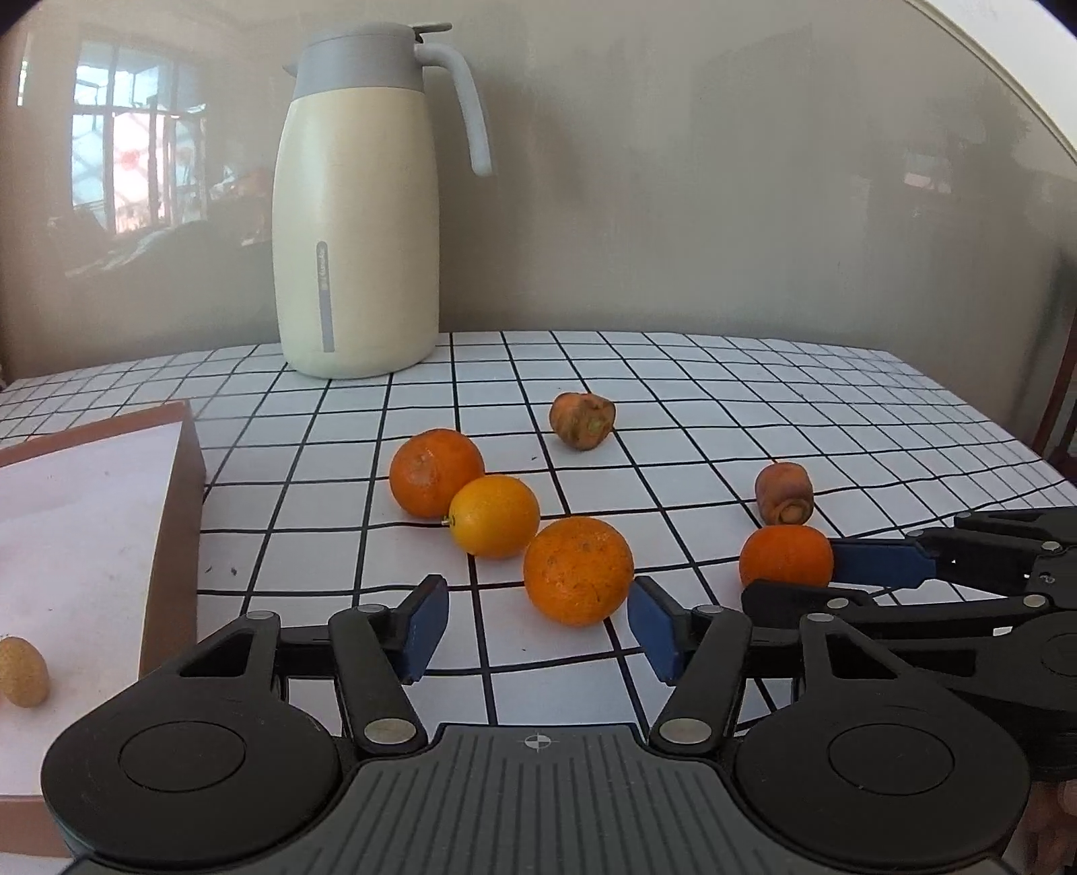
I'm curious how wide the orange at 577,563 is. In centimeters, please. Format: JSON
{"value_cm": 3.9}
